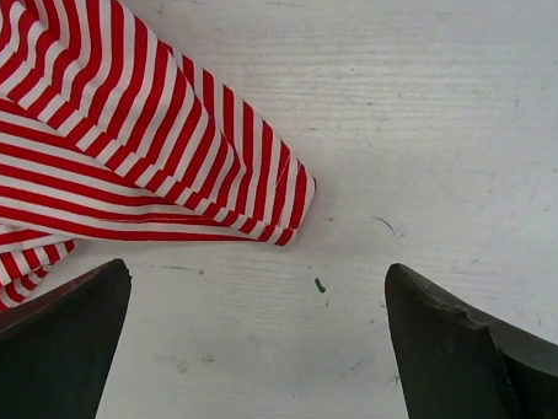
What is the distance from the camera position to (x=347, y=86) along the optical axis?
23.0cm

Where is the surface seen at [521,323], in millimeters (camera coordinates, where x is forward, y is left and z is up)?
(237, -120, -57)

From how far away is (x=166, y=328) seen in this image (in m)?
0.26

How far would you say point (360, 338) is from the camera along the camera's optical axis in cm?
24.7

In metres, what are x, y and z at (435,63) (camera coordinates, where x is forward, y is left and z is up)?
(0.224, -0.072, 0.068)

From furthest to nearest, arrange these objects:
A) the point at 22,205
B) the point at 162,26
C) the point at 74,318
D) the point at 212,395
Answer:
the point at 212,395, the point at 162,26, the point at 22,205, the point at 74,318

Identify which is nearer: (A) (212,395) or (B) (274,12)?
(B) (274,12)

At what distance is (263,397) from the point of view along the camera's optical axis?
0.26 meters

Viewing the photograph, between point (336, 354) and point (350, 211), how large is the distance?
7.6cm

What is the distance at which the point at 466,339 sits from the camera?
0.289ft

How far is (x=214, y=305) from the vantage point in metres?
0.25

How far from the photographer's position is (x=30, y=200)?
21.3 centimetres

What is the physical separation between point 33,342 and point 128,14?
14.9 cm

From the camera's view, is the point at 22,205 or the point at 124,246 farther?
the point at 124,246

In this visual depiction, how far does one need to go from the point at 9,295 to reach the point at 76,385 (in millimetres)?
169

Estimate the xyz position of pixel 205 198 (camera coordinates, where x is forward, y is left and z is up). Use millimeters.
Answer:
(217, 33, 5)

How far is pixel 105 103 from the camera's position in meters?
0.20

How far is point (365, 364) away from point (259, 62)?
0.530ft

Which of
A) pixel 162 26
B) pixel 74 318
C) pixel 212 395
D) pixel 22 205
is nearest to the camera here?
pixel 74 318

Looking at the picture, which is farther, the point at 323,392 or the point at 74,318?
the point at 323,392

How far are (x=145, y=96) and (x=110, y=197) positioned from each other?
0.165ft

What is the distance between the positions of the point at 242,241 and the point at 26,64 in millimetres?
124

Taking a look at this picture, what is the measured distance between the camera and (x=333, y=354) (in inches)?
9.83
